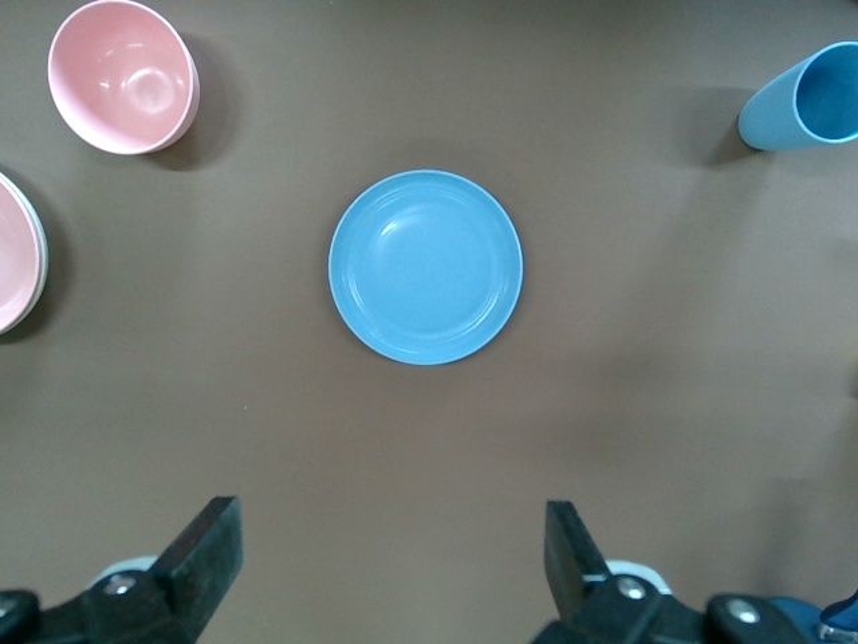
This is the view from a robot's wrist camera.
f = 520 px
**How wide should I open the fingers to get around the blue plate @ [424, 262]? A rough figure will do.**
The blue plate @ [424, 262] is roughly 200 millimetres across.

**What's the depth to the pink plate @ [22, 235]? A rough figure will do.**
By my estimate, the pink plate @ [22, 235] is 544 millimetres from the camera.

